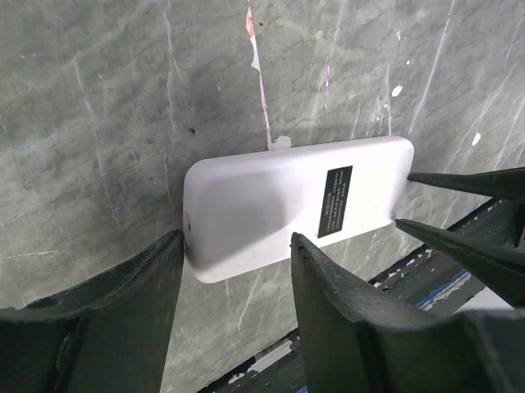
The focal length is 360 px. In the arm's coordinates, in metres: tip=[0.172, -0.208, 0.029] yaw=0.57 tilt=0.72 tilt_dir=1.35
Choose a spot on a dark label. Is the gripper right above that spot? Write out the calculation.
Dark label: pixel (338, 175)
Going straight down, the gripper lands at: (235, 237)
Offset right in the image ~ 0.056 m
Offset up in the image ~ 0.019 m
Image right, in the arm's axes = (cos(yaw), sin(yaw)) = (cos(0.57), sin(0.57)) = (0.842, 0.540)
Image up, in the arm's axes = (-sin(yaw), cos(yaw)) = (-0.540, 0.842)
Move = offset right * image right + offset up * image up = 0.056 * (0.842, 0.540) + 0.019 * (-0.540, 0.842) = (0.037, 0.046) m
New position = tip + move = (0.172, -0.208) + (0.037, 0.046) = (0.209, -0.162) m
Distance to move = sqrt(0.037**2 + 0.046**2) = 0.059 m
Lined up (within 0.02 m)? 0.059 >= 0.02, so no
